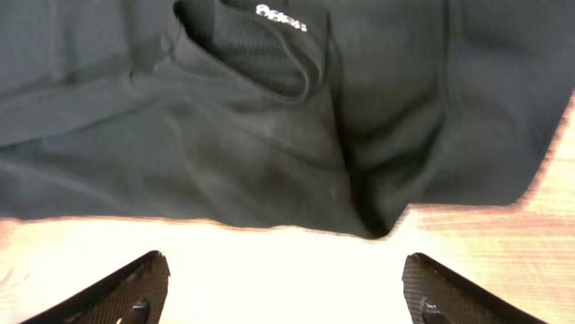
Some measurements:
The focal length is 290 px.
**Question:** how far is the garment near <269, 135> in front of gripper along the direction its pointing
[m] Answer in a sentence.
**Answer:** To be level with the garment near <269, 135>, the gripper must still advance 0.112 metres.

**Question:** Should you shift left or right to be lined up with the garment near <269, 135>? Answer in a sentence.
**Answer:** In this image, the garment near <269, 135> sits on the gripper's left.

